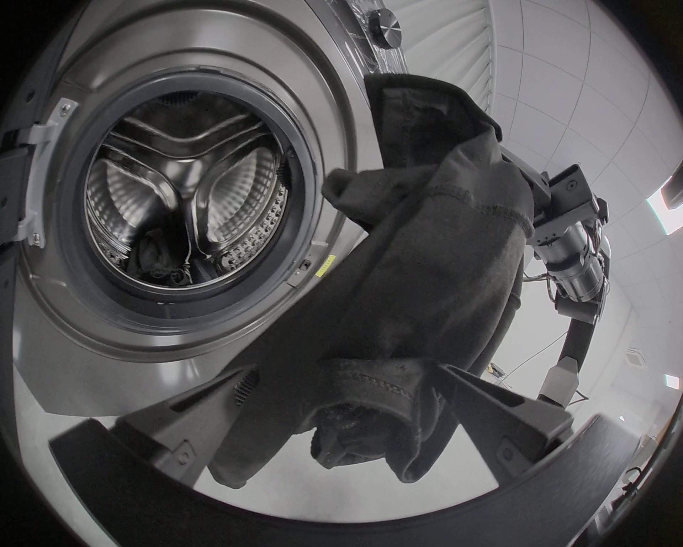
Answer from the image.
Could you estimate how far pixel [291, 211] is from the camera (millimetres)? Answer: approx. 285 mm
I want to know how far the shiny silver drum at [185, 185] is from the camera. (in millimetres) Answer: approx. 322 mm
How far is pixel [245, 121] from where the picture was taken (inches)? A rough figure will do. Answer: approx. 13 in
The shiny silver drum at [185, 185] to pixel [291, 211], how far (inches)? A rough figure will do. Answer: approx. 12 in
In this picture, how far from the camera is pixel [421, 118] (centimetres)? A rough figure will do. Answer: approx. 10 cm
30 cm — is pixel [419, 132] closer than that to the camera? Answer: yes
